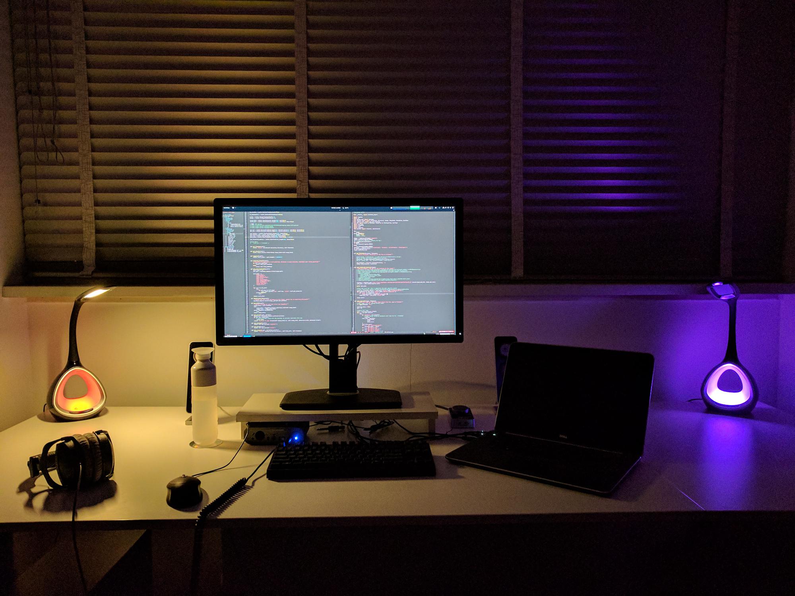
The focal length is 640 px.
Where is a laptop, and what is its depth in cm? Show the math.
Pixel: (567, 417)
Opposite edges: (447, 458), (651, 385)
Size in the image = √((651 - 447)² + (458 - 385)²) = 217 px
Real size ≈ 48.3 cm
Distance = focal length × real size / size in the image = 640 × 48.3 / 217 = 142.5 cm
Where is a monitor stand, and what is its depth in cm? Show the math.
Pixel: (342, 389)
Opposite edges: (285, 394), (398, 391)
Size in the image = √((398 - 285)² + (394 - 391)²) = 113 px
Real size ≈ 27.9 cm
Distance = focal length × real size / size in the image = 640 × 27.9 / 113 = 158.0 cm
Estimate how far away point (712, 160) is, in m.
1.89
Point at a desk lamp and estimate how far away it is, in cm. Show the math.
Pixel: (82, 372)
Opposite edges: (72, 418), (86, 290)
Size in the image = √((86 - 72)² + (418 - 290)²) = 129 px
Real size ≈ 33.9 cm
Distance = focal length × real size / size in the image = 640 × 33.9 / 129 = 168.2 cm
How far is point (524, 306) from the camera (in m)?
1.84
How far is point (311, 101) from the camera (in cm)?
184.6
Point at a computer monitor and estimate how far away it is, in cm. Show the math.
Pixel: (337, 282)
Opposite edges: (215, 279), (461, 282)
Size in the image = √((461 - 215)² + (282 - 279)²) = 246 px
Real size ≈ 59.8 cm
Distance = focal length × real size / size in the image = 640 × 59.8 / 246 = 155.6 cm
